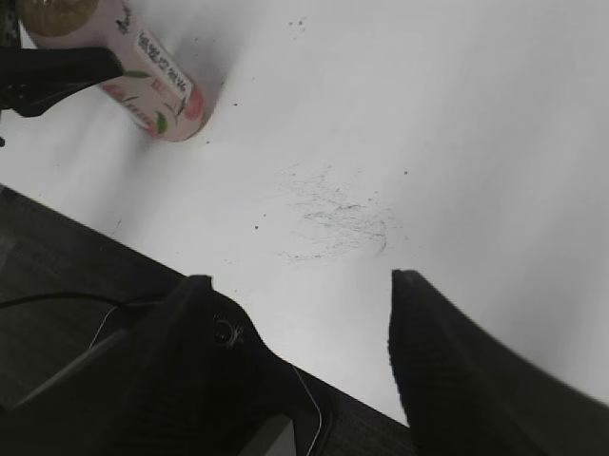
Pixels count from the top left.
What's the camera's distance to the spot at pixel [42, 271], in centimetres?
134.3 centimetres.
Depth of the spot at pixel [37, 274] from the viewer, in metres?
1.345 metres.
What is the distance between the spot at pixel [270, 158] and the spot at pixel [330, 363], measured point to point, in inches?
7.3 inches.
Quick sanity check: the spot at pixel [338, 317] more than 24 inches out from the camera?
No.
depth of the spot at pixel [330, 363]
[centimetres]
38.4 centimetres.
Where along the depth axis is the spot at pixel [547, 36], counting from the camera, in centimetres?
40.5 centimetres.
